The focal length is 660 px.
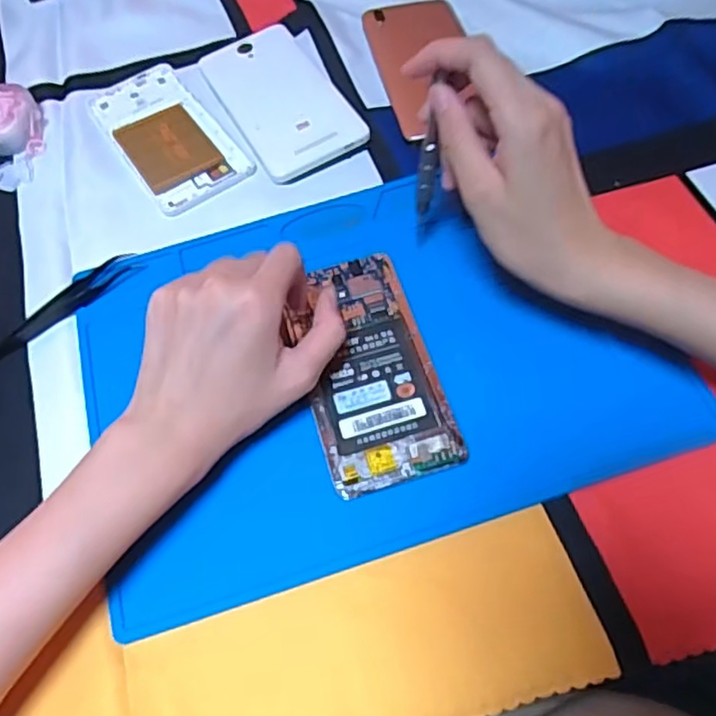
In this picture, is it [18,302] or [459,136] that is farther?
[18,302]

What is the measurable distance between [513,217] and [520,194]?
1.2 cm

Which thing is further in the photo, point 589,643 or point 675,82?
point 675,82

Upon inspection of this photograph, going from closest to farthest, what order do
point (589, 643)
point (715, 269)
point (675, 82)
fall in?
1. point (589, 643)
2. point (715, 269)
3. point (675, 82)

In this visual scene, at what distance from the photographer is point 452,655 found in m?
0.296

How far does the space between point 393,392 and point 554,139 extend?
0.150 m

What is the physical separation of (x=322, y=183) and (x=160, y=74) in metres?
0.177

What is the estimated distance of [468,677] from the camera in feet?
0.959

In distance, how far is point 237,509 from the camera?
1.096ft

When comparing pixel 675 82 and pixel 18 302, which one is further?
pixel 675 82

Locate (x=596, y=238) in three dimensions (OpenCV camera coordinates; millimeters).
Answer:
(117, -58, 322)

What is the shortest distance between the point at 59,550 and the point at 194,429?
0.075 metres

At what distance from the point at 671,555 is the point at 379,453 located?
148 millimetres

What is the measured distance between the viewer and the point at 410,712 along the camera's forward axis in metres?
0.288

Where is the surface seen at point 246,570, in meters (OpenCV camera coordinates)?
(-0.055, 0.106, 0.327)

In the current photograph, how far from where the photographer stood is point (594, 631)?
29.9 cm

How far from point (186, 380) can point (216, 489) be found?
64 mm

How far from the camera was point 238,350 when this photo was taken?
1.012 ft

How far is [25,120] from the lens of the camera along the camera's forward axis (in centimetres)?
47.4

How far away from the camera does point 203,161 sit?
18.03 inches

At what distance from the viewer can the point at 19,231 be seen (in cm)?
44.5

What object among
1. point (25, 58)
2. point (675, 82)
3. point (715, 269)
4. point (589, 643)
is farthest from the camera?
point (25, 58)

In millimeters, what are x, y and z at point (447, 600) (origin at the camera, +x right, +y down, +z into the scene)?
(41, 113, 306)
